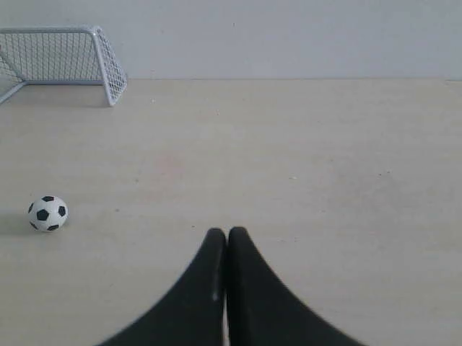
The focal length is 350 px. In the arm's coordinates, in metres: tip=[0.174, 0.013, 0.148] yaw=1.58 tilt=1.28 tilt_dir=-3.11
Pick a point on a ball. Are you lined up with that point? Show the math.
Ball: pixel (47, 213)
Going straight down, the gripper lands: below the image
Error right in the image ≈ -0.177 m
Error up in the image ≈ 0.165 m
Image right, in the arm's axes = (cos(yaw), sin(yaw)) = (cos(1.58), sin(1.58)) = (-0.009, 1.000)
Image up, in the arm's axes = (-sin(yaw), cos(yaw)) = (-1.000, -0.009)
Move = error right × image right + error up × image up = -0.177 × (-0.009, 1.000) + 0.165 × (-1.000, -0.009) = (-0.163, -0.178) m
Target = tip + move = (0.174, 0.013) + (-0.163, -0.178) = (0.011, -0.165) m
Distance to move = √((-0.163)² + (-0.178)²) = 0.241 m
Lined up (within 0.02 m)? 0.241 ≥ 0.02, so no
